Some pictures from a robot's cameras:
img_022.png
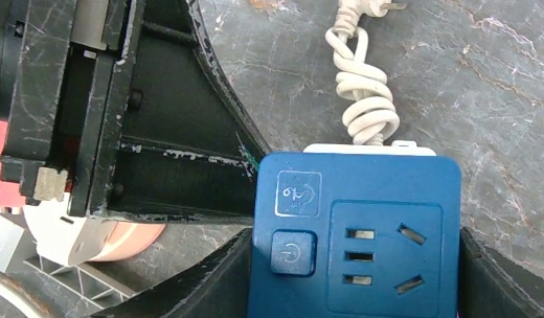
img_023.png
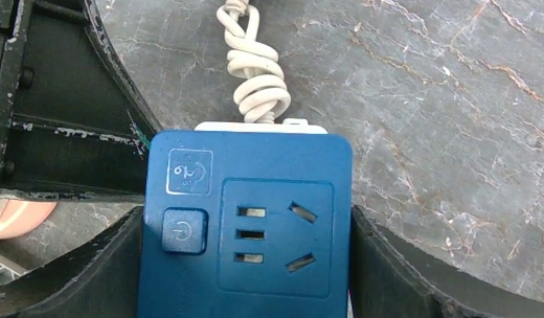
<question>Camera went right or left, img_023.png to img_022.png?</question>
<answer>Left.</answer>
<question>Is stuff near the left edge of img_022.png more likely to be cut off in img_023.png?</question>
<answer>Yes.</answer>
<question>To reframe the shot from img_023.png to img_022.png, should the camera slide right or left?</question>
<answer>Left.</answer>
